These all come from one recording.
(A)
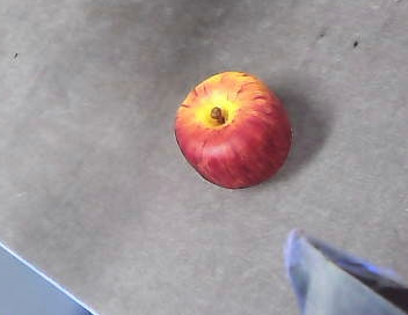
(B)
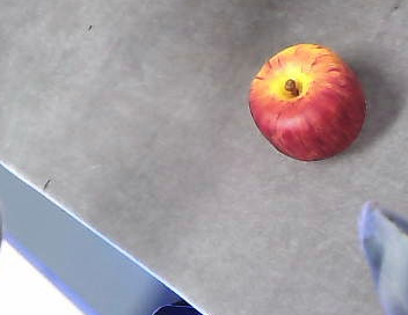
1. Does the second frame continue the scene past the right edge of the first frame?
no
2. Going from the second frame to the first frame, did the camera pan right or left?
right
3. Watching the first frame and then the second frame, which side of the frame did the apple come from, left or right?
left
